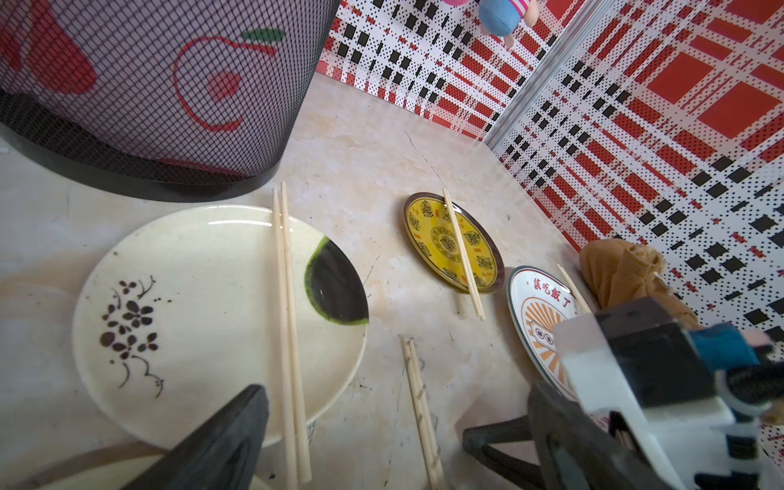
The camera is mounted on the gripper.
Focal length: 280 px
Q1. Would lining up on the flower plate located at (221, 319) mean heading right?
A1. No

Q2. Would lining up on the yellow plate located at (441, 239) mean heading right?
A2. Yes

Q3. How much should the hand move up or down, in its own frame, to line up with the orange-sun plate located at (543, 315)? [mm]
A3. Go 151 mm down.

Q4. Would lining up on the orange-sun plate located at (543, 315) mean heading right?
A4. Yes

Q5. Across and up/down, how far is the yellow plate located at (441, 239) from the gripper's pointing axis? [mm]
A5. In the gripper frame, pointing the fingers straight at the yellow plate located at (441, 239) calls for a shift of 57 mm right and 67 mm down.

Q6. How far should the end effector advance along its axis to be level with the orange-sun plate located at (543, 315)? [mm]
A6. Approx. 216 mm.

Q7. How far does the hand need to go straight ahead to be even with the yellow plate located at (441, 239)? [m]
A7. The yellow plate located at (441, 239): 0.250 m.

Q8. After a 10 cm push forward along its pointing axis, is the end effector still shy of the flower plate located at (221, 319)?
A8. No

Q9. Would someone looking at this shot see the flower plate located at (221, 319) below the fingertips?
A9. No.

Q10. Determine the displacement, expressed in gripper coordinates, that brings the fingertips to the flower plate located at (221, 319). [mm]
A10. Move 105 mm left, 25 mm down and 66 mm forward.

